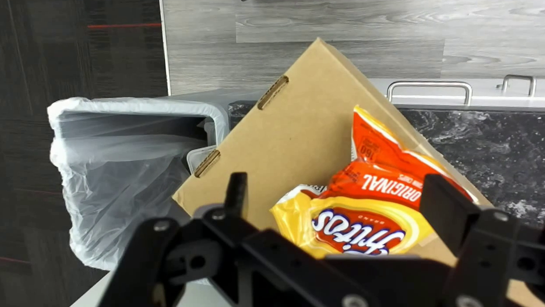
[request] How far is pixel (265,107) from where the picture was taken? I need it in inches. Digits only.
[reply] 11
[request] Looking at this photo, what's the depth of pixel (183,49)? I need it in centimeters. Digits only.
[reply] 130
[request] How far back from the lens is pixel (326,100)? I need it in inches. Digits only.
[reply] 11
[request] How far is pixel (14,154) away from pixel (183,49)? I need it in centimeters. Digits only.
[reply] 110
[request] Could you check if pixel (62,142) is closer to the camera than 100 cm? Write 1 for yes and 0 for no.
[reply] 1
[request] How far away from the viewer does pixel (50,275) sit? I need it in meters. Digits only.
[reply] 1.83
